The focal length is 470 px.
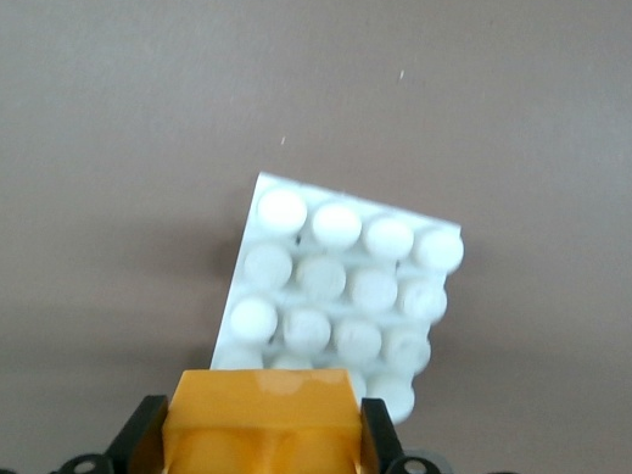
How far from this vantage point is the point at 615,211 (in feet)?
1.04

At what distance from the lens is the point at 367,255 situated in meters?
0.28

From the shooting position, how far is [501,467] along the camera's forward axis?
33.7 centimetres

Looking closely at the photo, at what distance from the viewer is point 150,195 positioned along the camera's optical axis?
0.26m

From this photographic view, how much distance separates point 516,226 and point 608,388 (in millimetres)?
143

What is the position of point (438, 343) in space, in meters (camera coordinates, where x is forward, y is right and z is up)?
(0.310, 0.080, -0.069)

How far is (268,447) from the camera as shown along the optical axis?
0.14 metres

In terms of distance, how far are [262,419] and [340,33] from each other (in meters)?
0.21

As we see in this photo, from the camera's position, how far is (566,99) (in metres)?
0.29

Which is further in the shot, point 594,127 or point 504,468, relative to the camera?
point 504,468

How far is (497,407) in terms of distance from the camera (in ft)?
1.07

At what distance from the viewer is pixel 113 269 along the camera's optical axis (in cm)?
26.3

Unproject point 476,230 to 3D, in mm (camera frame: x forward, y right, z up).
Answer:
(301, 100, 4)

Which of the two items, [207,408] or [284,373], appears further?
[284,373]

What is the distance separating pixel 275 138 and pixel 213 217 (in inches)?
2.26

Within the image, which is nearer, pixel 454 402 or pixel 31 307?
pixel 31 307

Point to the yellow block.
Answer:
[263,411]
